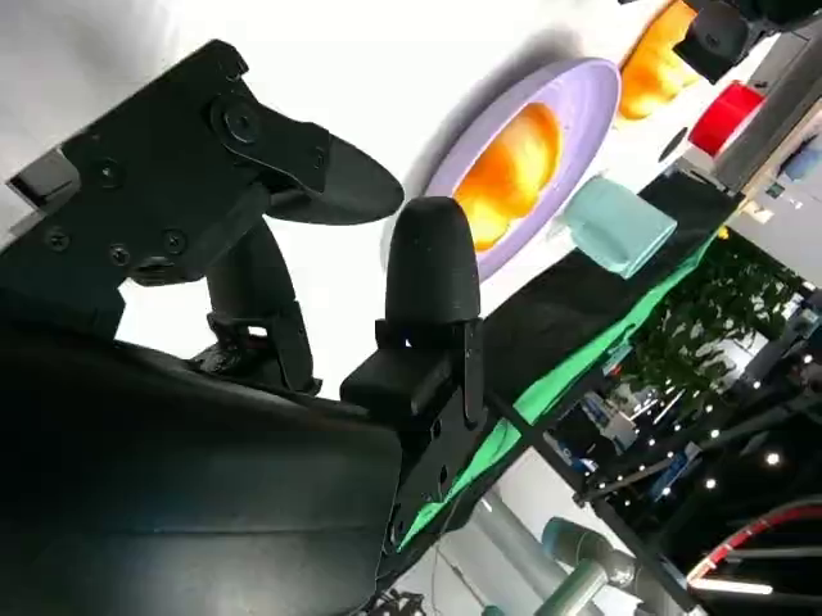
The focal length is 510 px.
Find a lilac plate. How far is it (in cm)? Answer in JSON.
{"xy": [585, 96], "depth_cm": 34.7}
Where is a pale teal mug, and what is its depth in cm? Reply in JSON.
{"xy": [619, 225], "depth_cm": 51.3}
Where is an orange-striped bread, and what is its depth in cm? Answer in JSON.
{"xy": [507, 173], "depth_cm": 27.3}
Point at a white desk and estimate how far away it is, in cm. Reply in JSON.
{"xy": [347, 77], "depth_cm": 19.6}
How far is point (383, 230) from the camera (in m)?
0.30
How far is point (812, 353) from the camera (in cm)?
372.1
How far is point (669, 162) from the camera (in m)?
0.77
